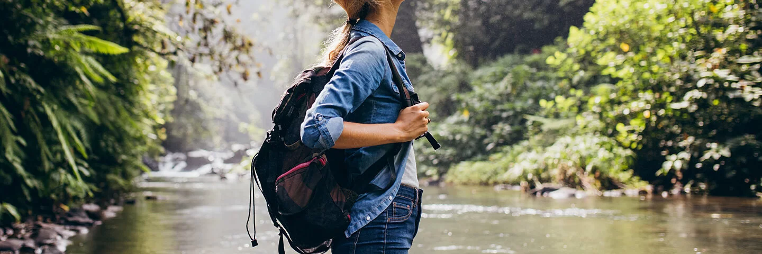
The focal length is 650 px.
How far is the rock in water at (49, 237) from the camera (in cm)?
541.4
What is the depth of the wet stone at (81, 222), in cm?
674.6
